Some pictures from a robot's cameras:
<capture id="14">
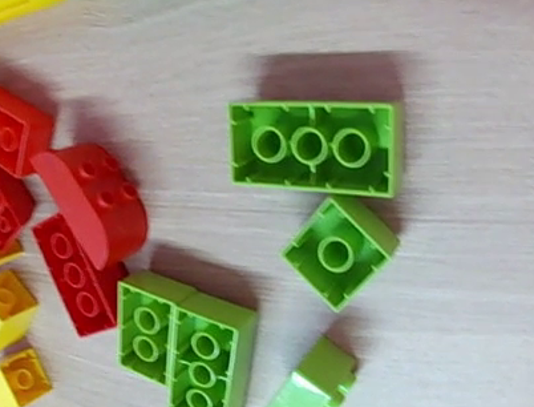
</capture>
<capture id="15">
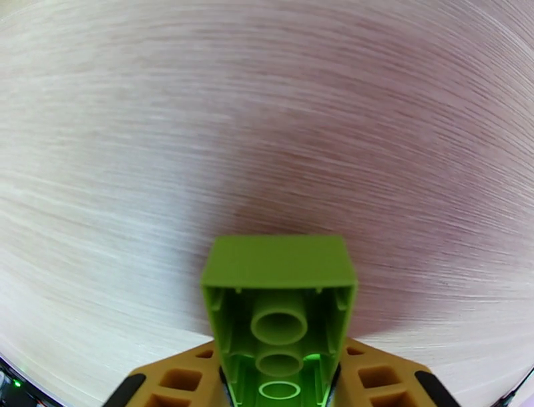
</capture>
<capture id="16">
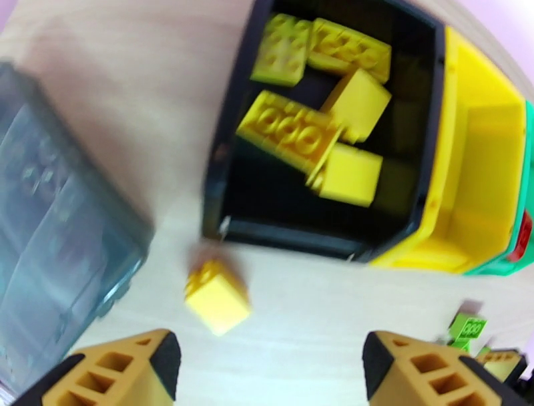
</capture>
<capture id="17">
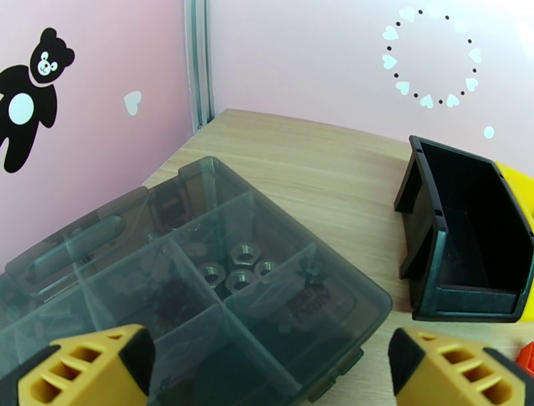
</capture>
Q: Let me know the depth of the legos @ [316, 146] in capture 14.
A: 8.1 in
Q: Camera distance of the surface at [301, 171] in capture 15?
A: 2.6 in
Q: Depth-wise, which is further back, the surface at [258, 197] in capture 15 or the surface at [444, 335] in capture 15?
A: the surface at [444, 335] in capture 15
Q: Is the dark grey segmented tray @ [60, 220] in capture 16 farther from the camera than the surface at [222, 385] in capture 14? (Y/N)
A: N
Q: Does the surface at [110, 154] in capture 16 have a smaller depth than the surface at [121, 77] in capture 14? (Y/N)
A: Y
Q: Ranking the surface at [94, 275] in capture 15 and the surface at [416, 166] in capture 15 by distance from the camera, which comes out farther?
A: the surface at [94, 275] in capture 15
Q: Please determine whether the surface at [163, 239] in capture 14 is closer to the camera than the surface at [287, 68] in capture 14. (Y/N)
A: N
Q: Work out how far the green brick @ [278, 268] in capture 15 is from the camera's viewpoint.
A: 2.3 in
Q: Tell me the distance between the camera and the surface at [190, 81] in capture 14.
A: 9.4 in
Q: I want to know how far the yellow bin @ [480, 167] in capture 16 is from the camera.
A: 8.0 in
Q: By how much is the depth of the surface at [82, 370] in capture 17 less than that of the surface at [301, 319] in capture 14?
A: 7.5 in
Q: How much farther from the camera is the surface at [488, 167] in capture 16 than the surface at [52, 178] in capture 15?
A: 4.9 in
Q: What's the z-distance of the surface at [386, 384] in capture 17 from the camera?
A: 6.0 in
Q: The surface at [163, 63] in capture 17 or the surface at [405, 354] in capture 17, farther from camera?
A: the surface at [163, 63] in capture 17
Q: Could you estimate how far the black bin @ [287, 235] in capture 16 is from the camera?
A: 6.7 in
